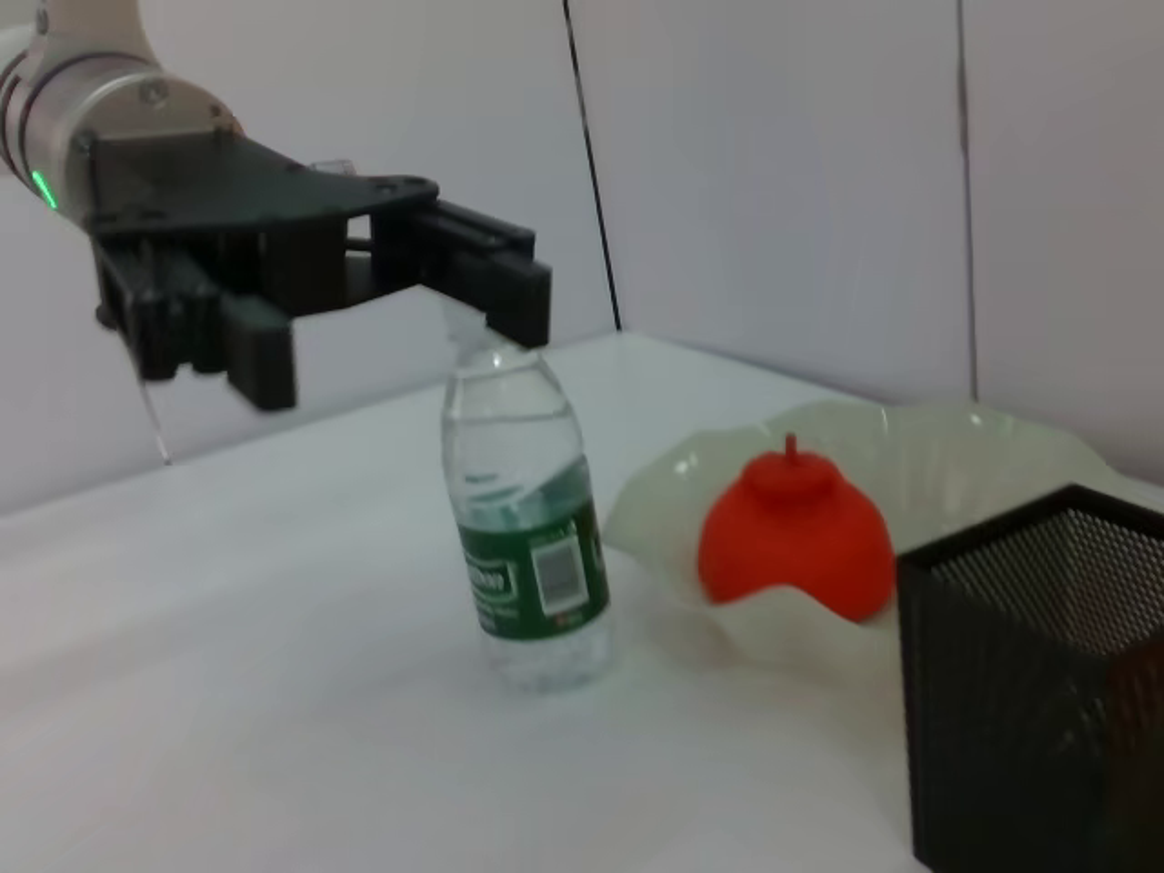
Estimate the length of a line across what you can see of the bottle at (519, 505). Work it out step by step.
Real size: about 5.6 cm
Edges: (457, 520), (590, 489)
Apparent size = sqrt((590 - 457)^2 + (520 - 489)^2) = 137 px
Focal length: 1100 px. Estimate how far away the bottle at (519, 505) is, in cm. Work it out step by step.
Distance = focal length * real size / apparent size = 1100 * 5.6 / 137 = 45.0 cm
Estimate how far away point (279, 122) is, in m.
0.82
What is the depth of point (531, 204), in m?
0.93
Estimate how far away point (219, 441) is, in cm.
86.3
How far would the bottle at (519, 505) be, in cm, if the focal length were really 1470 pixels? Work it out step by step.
Distance = focal length * real size / apparent size = 1470 * 5.6 / 137 = 60.1 cm
